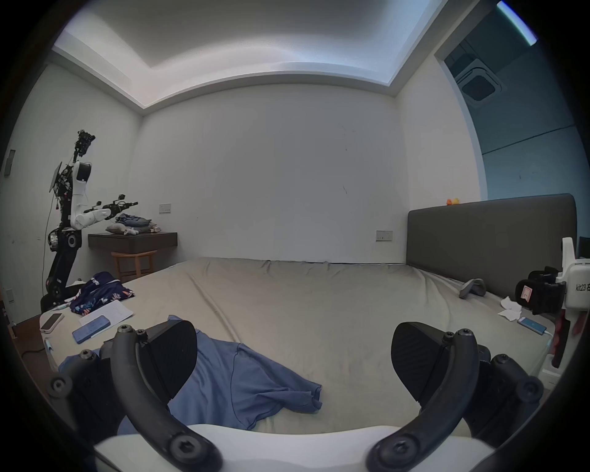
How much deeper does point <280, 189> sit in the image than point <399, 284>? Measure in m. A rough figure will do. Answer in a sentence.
The gap is 0.6 m.
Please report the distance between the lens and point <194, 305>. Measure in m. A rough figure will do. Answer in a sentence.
I'd estimate 0.6 m.
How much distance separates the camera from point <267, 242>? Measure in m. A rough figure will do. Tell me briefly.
Roughly 1.5 m.
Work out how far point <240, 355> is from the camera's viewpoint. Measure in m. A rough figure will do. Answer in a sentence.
The depth is 0.3 m.
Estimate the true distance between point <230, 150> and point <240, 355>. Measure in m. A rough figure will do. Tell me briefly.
About 1.6 m.
